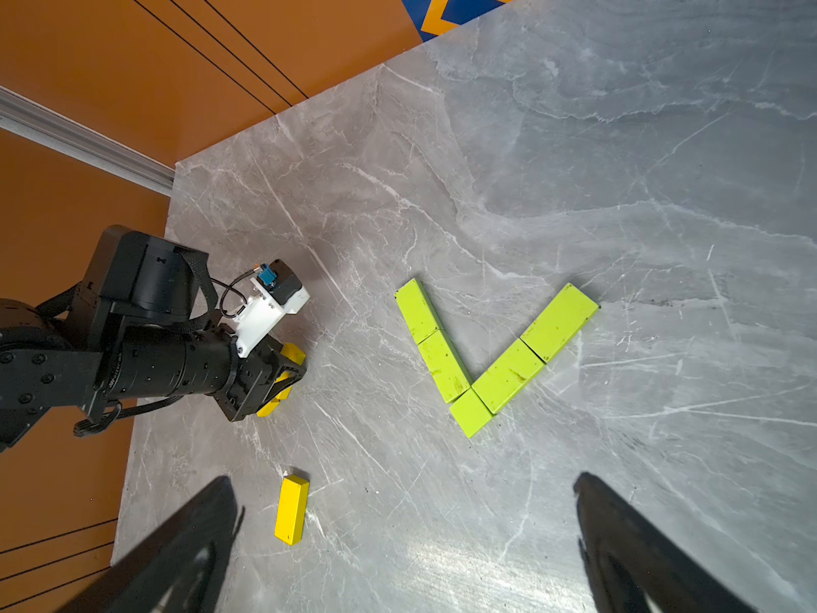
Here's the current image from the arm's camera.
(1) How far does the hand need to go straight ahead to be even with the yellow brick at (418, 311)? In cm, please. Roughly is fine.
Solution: 25 cm forward.
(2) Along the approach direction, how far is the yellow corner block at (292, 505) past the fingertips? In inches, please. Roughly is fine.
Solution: 8 in forward.
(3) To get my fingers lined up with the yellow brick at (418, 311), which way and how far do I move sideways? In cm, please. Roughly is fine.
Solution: Best guess: 1 cm right.
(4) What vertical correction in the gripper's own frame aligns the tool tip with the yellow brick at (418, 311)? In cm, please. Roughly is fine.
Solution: Go 8 cm down.
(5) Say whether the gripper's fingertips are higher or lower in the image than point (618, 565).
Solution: The gripper's fingertips are higher in the image.
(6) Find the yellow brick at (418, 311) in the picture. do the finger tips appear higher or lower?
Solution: The finger tips are lower in the picture.
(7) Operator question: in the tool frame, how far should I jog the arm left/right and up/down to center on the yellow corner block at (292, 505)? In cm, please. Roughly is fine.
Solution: Shift 13 cm left and 29 cm down.
